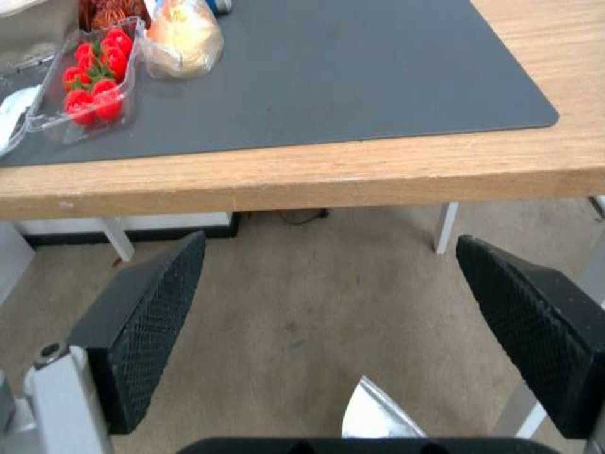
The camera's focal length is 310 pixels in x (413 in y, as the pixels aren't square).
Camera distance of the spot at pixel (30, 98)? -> 36 cm.
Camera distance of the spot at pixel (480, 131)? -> 22 cm.
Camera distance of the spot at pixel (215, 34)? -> 35 cm.
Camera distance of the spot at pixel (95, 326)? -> 7 cm.
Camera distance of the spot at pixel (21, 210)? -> 27 cm.
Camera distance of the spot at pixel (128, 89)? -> 30 cm.
